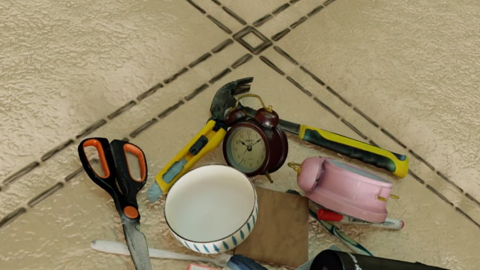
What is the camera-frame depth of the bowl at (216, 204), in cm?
75.8
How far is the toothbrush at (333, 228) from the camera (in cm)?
85.0
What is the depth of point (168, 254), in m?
0.737
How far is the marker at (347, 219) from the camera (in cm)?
86.4
